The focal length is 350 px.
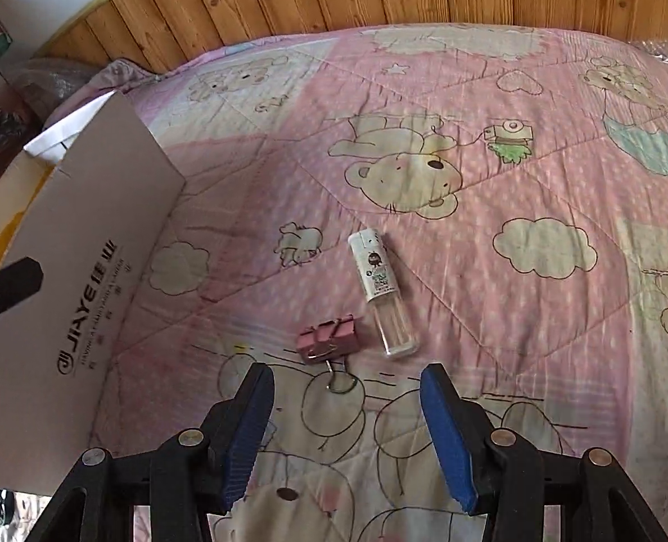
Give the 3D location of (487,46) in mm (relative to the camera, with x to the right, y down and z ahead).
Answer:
(176, -265, 314)

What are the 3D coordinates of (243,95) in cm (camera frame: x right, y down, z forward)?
(-11.2, -21.5, 37.5)

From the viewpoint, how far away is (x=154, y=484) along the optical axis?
57 mm

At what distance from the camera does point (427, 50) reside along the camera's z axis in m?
0.330

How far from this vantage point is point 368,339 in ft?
0.607

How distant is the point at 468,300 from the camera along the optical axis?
0.590 feet

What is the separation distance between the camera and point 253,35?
1.498 ft

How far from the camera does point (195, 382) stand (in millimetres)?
198

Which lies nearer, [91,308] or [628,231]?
[628,231]

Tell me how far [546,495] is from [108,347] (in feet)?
0.940

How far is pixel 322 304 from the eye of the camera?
20.3 centimetres

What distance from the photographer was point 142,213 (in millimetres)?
259

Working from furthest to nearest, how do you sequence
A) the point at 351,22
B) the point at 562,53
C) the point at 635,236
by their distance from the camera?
the point at 351,22
the point at 562,53
the point at 635,236

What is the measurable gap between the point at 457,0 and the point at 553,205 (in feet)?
1.167

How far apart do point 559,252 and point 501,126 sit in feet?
0.407

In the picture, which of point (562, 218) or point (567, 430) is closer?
point (567, 430)

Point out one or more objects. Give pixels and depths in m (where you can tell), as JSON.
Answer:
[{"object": "small clear bottle", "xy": [384, 290]}, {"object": "binder clip", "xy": [326, 342], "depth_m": 0.181}]

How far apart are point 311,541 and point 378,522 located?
3.6 cm
